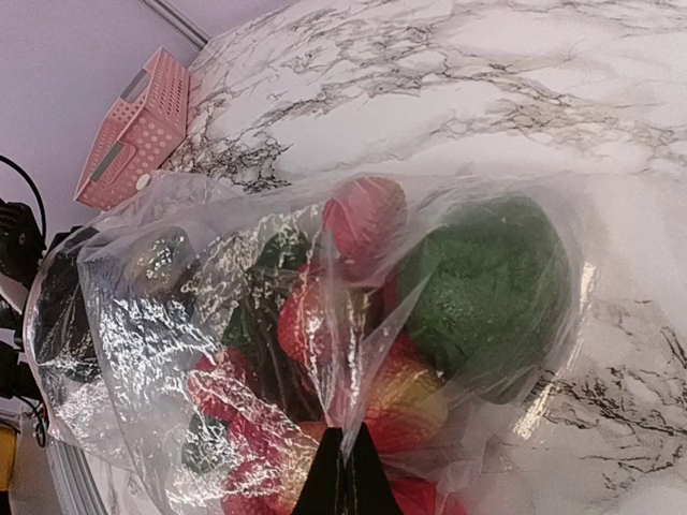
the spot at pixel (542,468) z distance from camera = 4.7 in
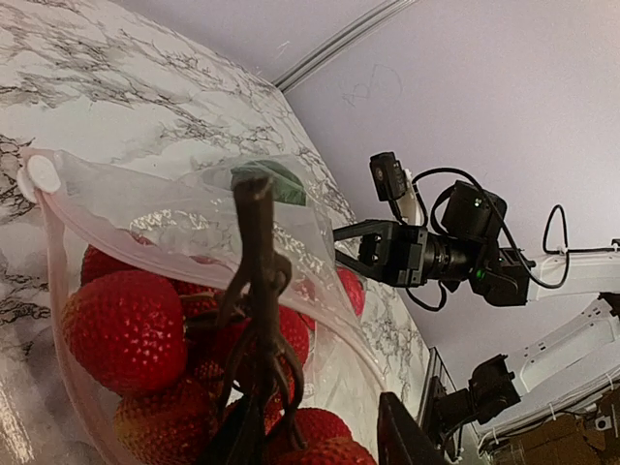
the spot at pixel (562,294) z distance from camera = 13.5 in
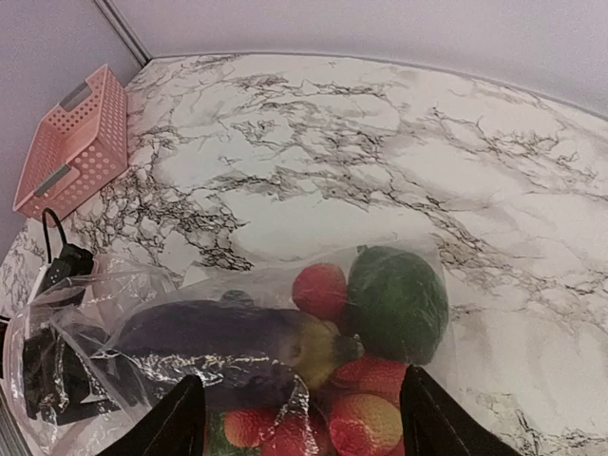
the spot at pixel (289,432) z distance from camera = 5.6 in
